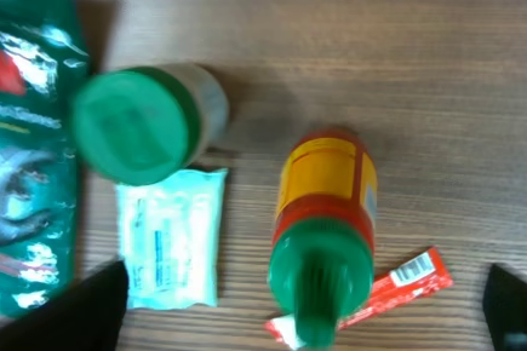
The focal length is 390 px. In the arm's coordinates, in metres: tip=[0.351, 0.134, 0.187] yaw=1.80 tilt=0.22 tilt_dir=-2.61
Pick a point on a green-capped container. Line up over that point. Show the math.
Green-capped container: at (148, 109)
Where the gripper would land: (321, 147)
Offset right in the image ≈ -0.093 m
Offset up in the image ≈ 0.022 m
Image right, in the arm's axes = (cos(yaw), sin(yaw)) = (cos(1.80), sin(1.80)) = (-0.227, 0.974)
Image up, in the arm's axes = (-sin(yaw), cos(yaw)) = (-0.974, -0.227)
Move = offset right × image right + offset up × image up = -0.093 × (-0.227, 0.974) + 0.022 × (-0.974, -0.227) = (0.000, -0.096) m
Target = tip + move = (0.351, 0.134) + (0.000, -0.096) = (0.351, 0.038) m
Length of the move = √(0.000² + (-0.096)²) = 0.096 m
Already lined up (within 0.02 m)? 0.096 ≥ 0.02, so no
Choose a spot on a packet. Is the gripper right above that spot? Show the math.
Packet: at (172, 208)
Where the gripper would land: (321, 147)
Offset right in the image ≈ -0.113 m
Offset up in the image ≈ -0.064 m
Image right, in the arm's axes = (cos(yaw), sin(yaw)) = (cos(1.80), sin(1.80)) = (-0.227, 0.974)
Image up, in the arm's axes = (-sin(yaw), cos(yaw)) = (-0.974, -0.227)
Move = offset right × image right + offset up × image up = -0.113 × (-0.227, 0.974) + (-0.064) × (-0.974, -0.227) = (0.088, -0.096) m
Target = tip + move = (0.351, 0.134) + (0.088, -0.096) = (0.439, 0.038) m
Length of the move = √(0.088² + (-0.096)²) = 0.130 m
Lined up (within 0.02 m)? 0.130 ≥ 0.02, so no
